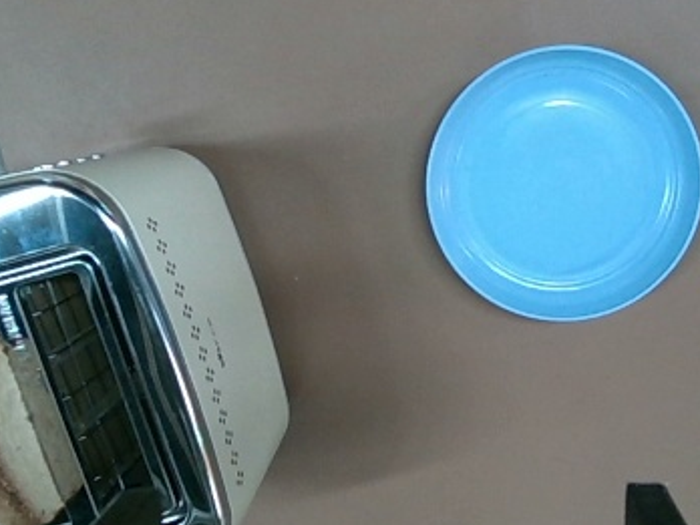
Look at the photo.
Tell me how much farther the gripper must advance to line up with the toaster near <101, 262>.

24.2cm

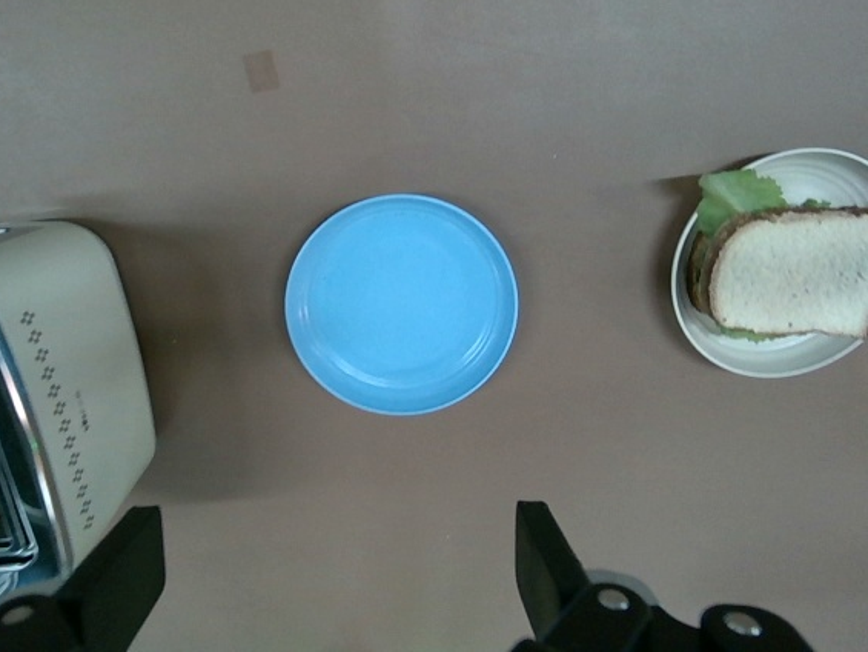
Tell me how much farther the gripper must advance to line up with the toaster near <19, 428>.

20.5cm

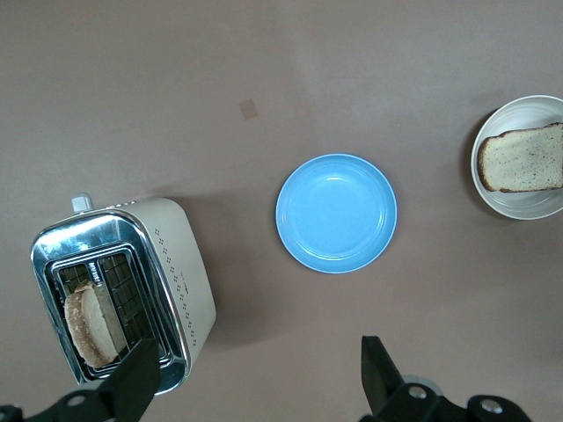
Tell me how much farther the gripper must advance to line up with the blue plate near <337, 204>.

41.2cm

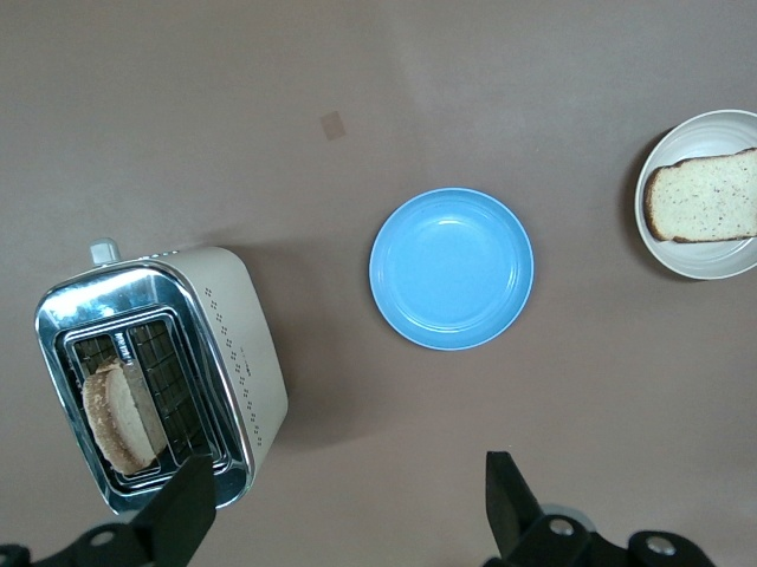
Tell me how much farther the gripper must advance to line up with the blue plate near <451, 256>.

40.8cm

